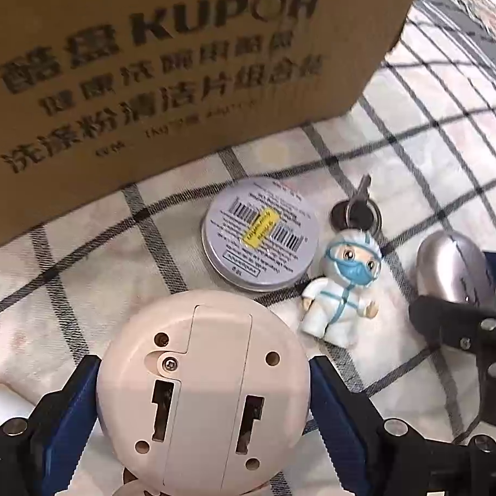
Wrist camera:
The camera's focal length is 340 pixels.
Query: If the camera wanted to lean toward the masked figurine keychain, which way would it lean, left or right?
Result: right
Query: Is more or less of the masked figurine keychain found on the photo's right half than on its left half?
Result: more
